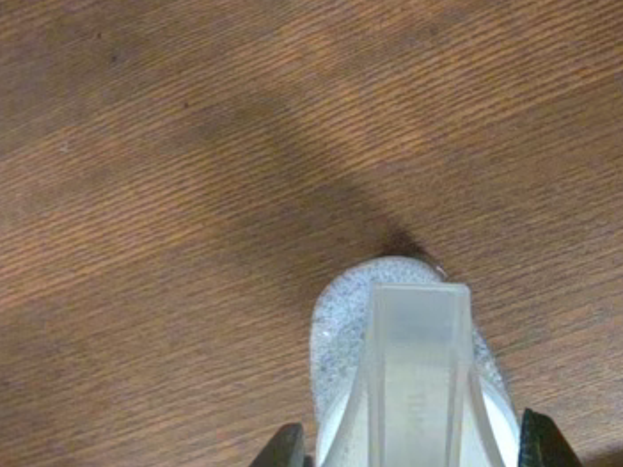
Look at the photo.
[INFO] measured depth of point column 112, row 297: 26.1 cm.
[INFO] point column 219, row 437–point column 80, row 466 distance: 6.5 cm.
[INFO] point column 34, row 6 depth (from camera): 27.0 cm.
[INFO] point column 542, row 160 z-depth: 22.5 cm.
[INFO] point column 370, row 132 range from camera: 23.9 cm.
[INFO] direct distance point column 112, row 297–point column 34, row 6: 13.3 cm.
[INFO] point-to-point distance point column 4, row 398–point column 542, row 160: 25.5 cm.
